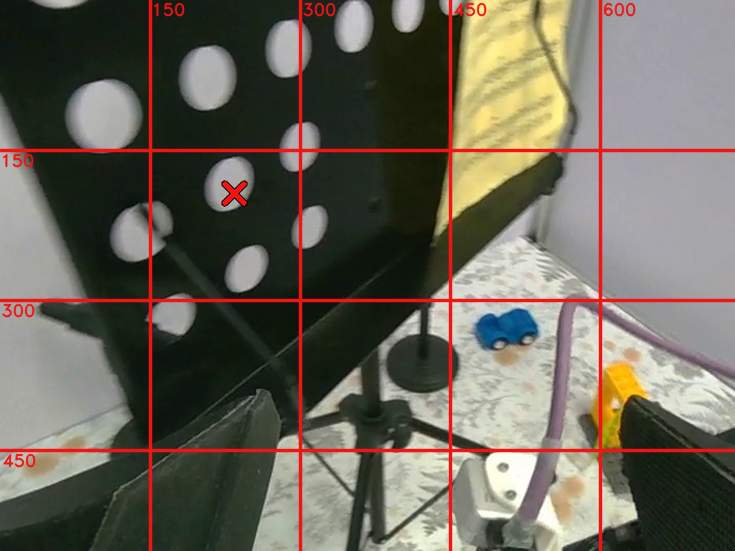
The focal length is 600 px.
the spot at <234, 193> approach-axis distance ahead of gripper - 5 in
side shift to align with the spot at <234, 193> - left by 3 in
